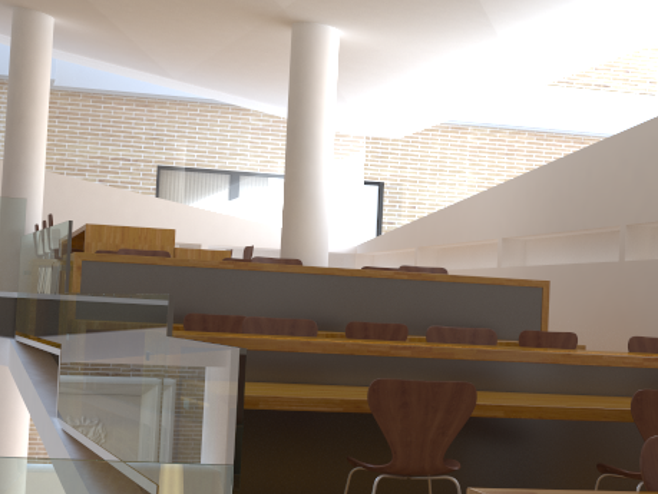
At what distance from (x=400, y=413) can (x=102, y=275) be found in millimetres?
3929

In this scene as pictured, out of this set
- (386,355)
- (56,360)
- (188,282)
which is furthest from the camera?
(56,360)

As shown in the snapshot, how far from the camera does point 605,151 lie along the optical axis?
9.61 metres

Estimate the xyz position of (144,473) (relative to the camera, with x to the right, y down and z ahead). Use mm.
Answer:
(-588, 719, 4011)

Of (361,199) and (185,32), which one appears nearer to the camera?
(185,32)

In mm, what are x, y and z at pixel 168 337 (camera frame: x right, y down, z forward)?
(-645, 362, 5071)

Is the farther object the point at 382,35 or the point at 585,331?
the point at 382,35

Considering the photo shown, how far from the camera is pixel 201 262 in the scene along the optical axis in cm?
802

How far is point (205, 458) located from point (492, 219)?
7509 mm

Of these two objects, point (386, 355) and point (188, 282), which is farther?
point (188, 282)

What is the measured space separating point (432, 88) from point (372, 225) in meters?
2.82

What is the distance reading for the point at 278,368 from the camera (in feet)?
17.2

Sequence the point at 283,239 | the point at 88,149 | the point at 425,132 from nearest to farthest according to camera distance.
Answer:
the point at 283,239
the point at 425,132
the point at 88,149

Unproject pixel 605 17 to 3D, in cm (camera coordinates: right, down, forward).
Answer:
(208, -173, 974)

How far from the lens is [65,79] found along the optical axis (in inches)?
590

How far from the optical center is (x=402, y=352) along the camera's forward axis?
5.38 metres

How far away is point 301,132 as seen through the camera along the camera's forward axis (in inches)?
439

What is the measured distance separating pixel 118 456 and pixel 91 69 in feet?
32.4

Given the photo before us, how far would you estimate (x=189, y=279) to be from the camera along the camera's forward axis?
26.3 feet

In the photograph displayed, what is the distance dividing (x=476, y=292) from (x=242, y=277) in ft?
5.22

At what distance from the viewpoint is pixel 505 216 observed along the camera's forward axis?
11.3 meters

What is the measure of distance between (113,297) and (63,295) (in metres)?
1.67

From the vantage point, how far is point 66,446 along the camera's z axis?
23.5 ft
